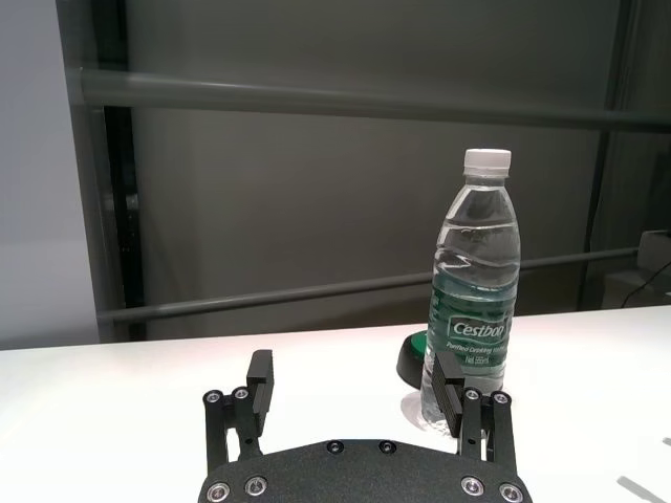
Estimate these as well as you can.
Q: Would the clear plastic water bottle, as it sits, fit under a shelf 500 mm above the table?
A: yep
